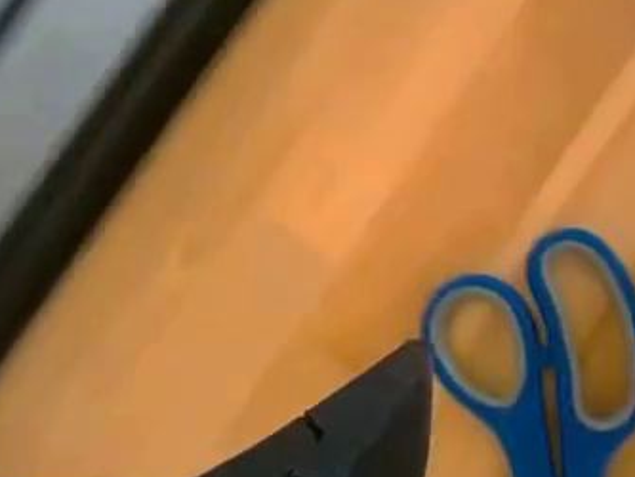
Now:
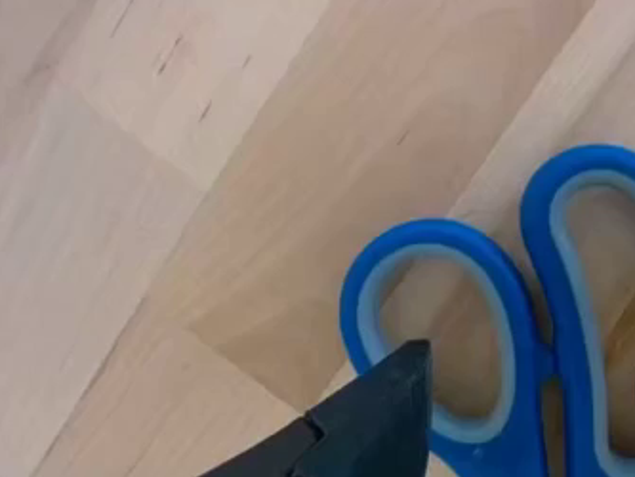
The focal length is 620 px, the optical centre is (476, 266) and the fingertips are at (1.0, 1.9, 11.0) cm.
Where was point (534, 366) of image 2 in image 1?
[536, 360]
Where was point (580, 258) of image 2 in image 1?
[562, 294]
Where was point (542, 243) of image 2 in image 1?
[539, 285]
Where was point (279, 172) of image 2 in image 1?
[383, 253]
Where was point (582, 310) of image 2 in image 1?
[564, 326]
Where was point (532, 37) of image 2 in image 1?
[531, 171]
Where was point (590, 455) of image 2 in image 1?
[572, 413]
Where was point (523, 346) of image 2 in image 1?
[530, 348]
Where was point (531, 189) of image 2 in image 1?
[532, 254]
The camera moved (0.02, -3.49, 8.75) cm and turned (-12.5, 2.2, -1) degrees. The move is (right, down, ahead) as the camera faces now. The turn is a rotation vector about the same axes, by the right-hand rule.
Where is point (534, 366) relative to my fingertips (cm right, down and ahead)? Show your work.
Same point in image 1: (536, 360)
Lens distortion: small
Corrected for the turn = (536, 360) rotated by (12.5, -2.2, 1) degrees = (511, 225)
Disparity in y = 225 - 366 = -141 px
Pixels from centre = 225 - 266 = -41 px
Depth = (focal length × move down - pixels from centre × move ahead) / disparity = (620 × (-3.49) - (-41) × 8.75) / (-141) = (-2163.8 - (-358.75)) / (-141) = -1805.05 / (-141) = 12.8 cm
Right of the camera = (x - centre x) × depth / focal length = (534 - 476) × 12.8 / 620 = 1.2 cm
Down from the camera = (y - centre y) × depth / focal length = (366 - 266) × 12.8 / 620 = 2.1 cm
From the fingertips = (right, down, depth) - fingertips = (1.2, 2.1, 12.8) - (1.0, 1.9, 11.0) = (0.2, 0.2, 1.8) cm
Would closing now pinch that exact spot? no
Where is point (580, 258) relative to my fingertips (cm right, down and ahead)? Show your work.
Same point in image 1: (562, 294)
Lens distortion: small
Corrected for the turn = (562, 294) rotated by (12.5, -2.2, 1) degrees = (539, 159)
Disparity in y = 159 - 258 = -99 px
Pixels from centre = 159 - 266 = -107 px
Depth = (focal length × move down - pixels from centre × move ahead) / disparity = (620 × (-3.49) - (-107) × 8.75) / (-99) = (-2163.8 - (-936.25)) / (-99) = -1227.55 / (-99) = 12.4 cm
Right of the camera = (x - centre x) × depth / focal length = (580 - 476) × 12.4 / 620 = 2.1 cm
Down from the camera = (y - centre y) × depth / focal length = (258 - 266) × 12.4 / 620 = -0.2 cm
From the fingertips = (right, down, depth) - fingertips = (2.1, -0.2, 12.4) - (1.0, 1.9, 11.0) = (1.1, -2.1, 1.4) cm
Would closing now pinch that exact spot? no
